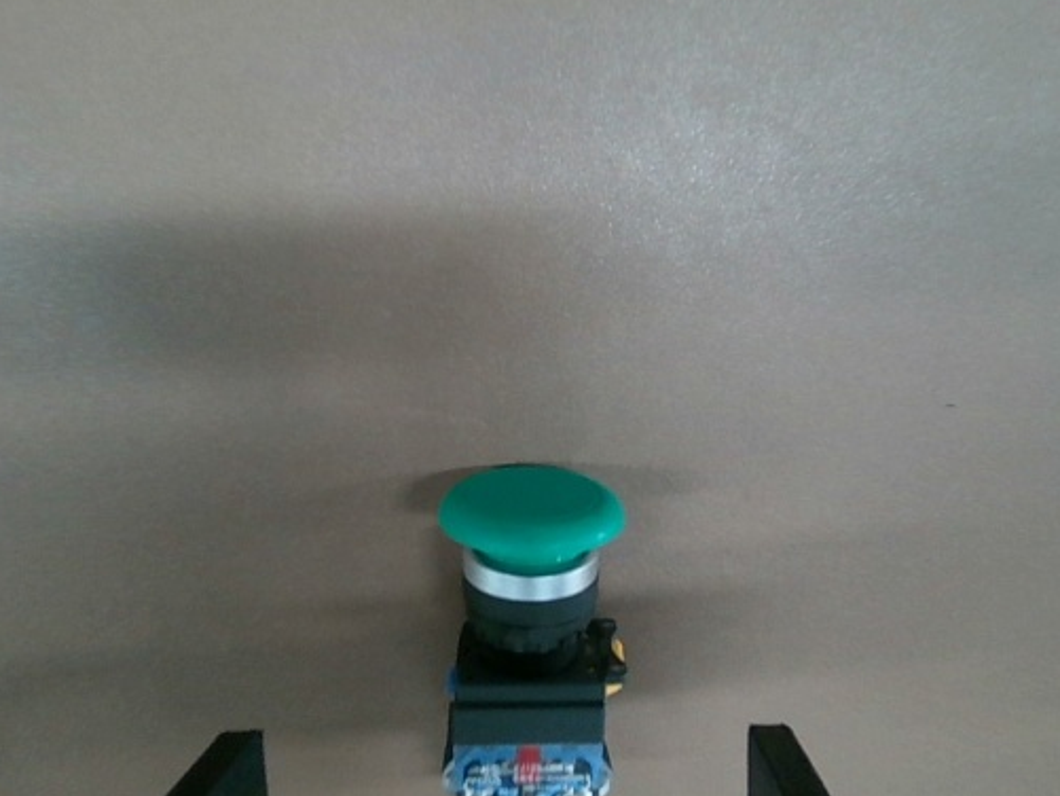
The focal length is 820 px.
Query: Quick check: width of the green cap? No need to be exact. Reply in plain English.
Result: Width-wise, the green cap comes in at 4 cm.
Query: What's the distance from my viewpoint to the green cap? No need to be exact. Reply in plain English.
Result: Looking through the camera, the green cap is about 17 cm away.
